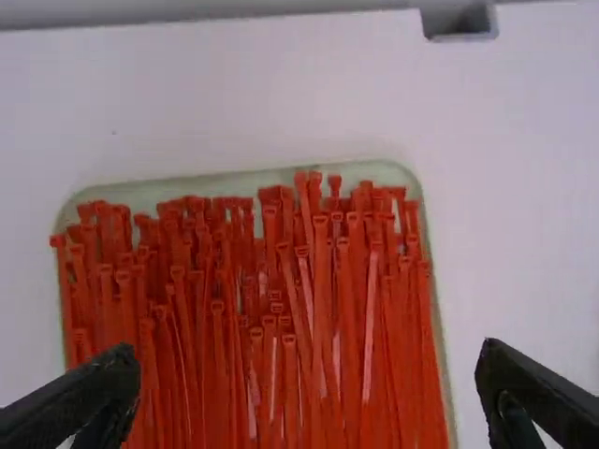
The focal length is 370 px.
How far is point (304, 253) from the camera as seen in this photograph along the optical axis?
0.257 metres

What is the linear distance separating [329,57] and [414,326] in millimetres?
219

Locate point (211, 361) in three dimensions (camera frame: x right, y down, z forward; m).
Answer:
(-0.066, 0.091, 0.248)

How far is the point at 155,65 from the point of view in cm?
27.6

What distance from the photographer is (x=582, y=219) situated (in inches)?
11.77

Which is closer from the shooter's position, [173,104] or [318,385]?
[318,385]

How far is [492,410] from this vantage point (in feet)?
0.284

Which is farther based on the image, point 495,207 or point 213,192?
point 495,207

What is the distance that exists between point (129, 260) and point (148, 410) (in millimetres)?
100

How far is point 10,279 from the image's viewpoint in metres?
0.246

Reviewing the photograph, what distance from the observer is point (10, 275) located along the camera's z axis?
246mm

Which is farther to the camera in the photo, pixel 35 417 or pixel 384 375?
pixel 384 375

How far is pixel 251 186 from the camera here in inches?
10.61

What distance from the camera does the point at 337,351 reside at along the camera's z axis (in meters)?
0.260

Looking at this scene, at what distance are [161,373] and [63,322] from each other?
7.4 cm

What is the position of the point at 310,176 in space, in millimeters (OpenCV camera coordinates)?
(2, -37, 262)

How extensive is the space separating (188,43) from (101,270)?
0.181m

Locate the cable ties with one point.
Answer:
[280, 308]
